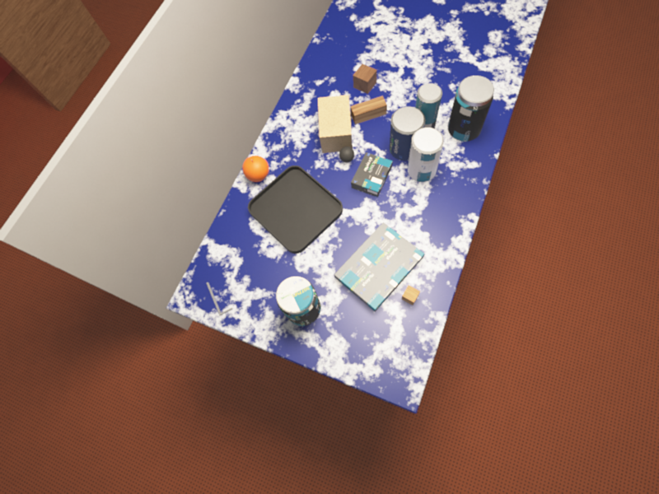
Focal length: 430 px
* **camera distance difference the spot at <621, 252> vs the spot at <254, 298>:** 72.0 centimetres
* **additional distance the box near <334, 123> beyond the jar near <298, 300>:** 20.0 centimetres
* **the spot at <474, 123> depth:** 96.2 centimetres
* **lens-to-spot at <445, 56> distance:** 113.4 centimetres
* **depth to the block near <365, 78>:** 107.6 centimetres
